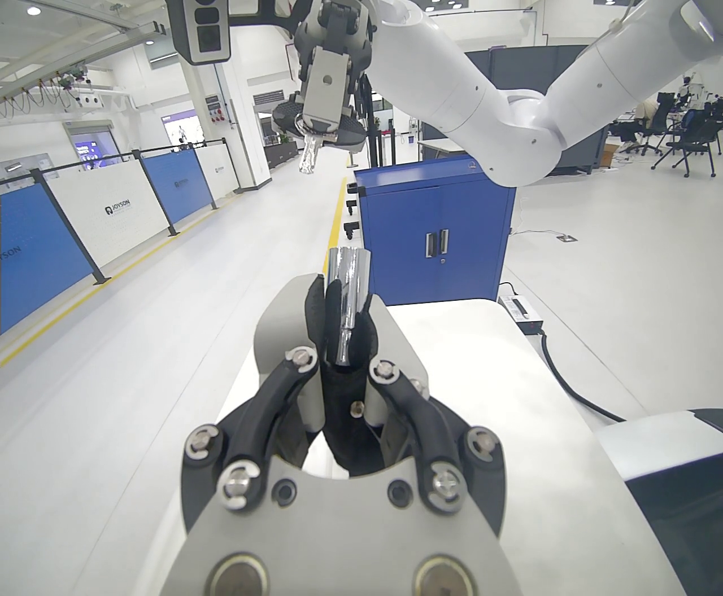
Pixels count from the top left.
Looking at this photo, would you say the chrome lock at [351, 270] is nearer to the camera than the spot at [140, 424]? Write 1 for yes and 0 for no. 1
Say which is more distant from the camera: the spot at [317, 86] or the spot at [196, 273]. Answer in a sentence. It's the spot at [196, 273].
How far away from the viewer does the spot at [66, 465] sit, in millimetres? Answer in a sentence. It's 1085 millimetres away.
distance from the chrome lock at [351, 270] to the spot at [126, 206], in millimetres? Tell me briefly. approx 4256 millimetres
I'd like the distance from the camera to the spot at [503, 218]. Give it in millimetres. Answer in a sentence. The spot at [503, 218] sits about 1105 millimetres away.
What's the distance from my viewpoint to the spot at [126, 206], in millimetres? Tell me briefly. Looks like 3185 millimetres.
